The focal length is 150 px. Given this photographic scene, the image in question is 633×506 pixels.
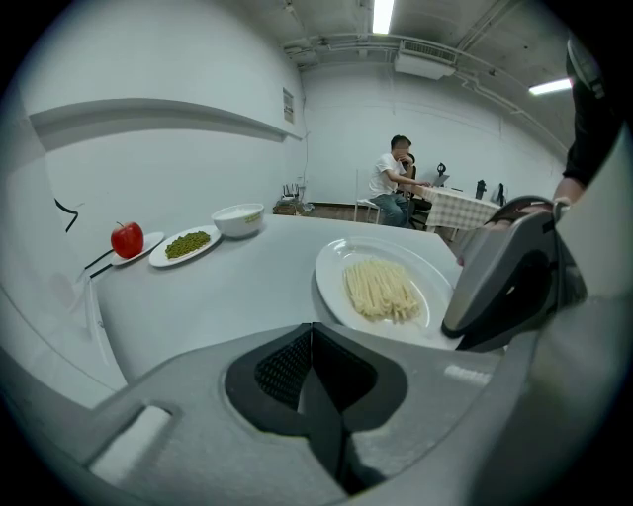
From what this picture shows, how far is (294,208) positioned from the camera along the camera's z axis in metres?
2.299

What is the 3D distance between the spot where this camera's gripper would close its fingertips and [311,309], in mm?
23

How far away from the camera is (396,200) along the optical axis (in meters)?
1.637

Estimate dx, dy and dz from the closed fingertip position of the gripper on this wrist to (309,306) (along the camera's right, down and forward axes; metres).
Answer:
(-0.012, -0.001, 0.024)

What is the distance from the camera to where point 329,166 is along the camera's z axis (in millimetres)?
2879

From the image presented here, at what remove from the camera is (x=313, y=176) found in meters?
3.074

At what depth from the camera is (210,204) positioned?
1.204 metres

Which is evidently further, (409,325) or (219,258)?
(219,258)

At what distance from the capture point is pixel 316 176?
3.058 meters

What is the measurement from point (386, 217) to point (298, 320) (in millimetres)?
1820

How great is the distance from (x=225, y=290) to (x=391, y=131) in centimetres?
352.4

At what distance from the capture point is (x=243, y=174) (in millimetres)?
1556

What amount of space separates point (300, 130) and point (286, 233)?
3.151 meters

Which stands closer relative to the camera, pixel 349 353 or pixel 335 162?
pixel 349 353

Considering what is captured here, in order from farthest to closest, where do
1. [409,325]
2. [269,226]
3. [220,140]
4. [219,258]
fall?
[220,140]
[269,226]
[219,258]
[409,325]

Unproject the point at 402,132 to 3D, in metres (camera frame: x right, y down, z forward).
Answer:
(1.722, -2.286, 2.191)

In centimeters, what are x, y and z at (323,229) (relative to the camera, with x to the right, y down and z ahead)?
(2.1, -4.1, 28.6)

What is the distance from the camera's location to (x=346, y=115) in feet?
7.448

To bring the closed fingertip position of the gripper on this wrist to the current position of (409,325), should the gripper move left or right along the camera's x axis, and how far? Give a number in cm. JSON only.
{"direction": "right", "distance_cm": 7.4}

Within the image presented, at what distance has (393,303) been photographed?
11.8 centimetres

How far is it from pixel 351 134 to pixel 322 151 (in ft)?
2.195

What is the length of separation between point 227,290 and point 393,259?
8.36 inches

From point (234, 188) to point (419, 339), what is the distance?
183.5cm

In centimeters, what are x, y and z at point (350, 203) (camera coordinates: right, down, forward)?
(83.2, -105.8, 317.5)

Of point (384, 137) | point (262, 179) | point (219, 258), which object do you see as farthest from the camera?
point (384, 137)

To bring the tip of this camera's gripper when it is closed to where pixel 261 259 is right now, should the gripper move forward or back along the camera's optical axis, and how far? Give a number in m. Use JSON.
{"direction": "forward", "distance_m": 0.094}

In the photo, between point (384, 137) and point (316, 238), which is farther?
point (384, 137)
